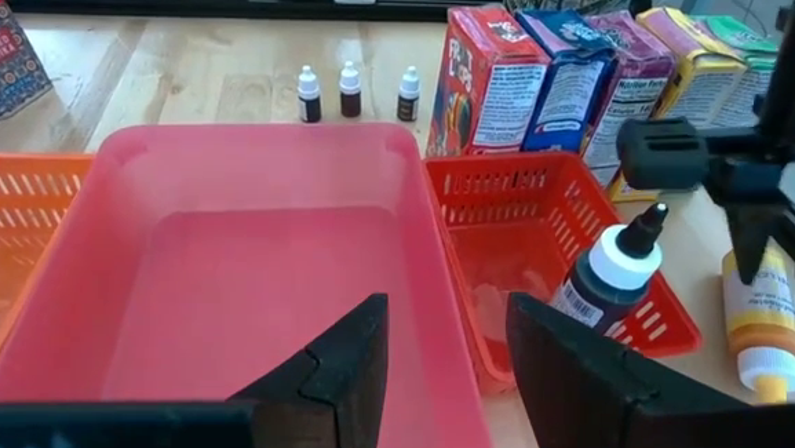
how far from the big pink tray at column 222, row 301 are the gripper tips right now
Tell me briefly.
Answer:
Roughly 20.4 cm.
What's the forward offset of the dark dropper bottle at column 608, row 281 from the fingertips along the tool axis? Tell me briefly.
Answer:
About 8.4 cm.
Tell me which way, left or right, the TCP should go for the dark dropper bottle at column 608, row 281. Tell me briefly.
Answer:
It's right for the dark dropper bottle at column 608, row 281.
